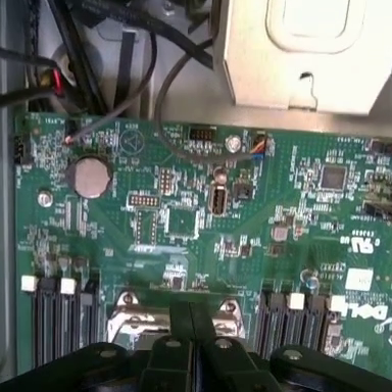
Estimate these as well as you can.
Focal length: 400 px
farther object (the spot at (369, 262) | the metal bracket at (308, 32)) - The spot at (369, 262).
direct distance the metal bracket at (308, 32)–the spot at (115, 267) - 14.8 centimeters.
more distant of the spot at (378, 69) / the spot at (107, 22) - The spot at (107, 22).
